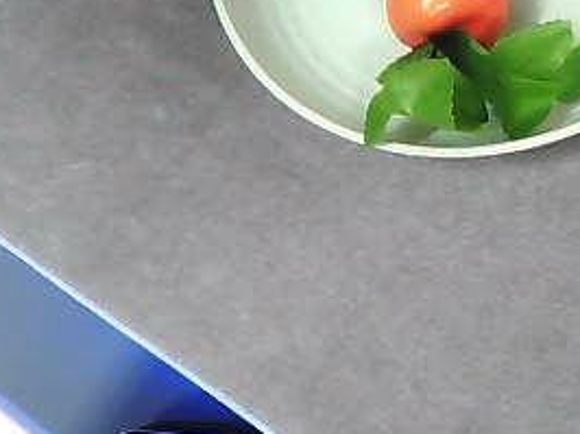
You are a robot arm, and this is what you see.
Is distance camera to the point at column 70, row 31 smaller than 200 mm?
No
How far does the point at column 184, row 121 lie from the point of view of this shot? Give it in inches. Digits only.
15.2
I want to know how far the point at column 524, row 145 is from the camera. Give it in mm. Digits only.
328
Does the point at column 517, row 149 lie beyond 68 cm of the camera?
No
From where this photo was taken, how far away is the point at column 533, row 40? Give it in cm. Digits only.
31.8
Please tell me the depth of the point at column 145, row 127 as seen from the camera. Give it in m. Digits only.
0.391
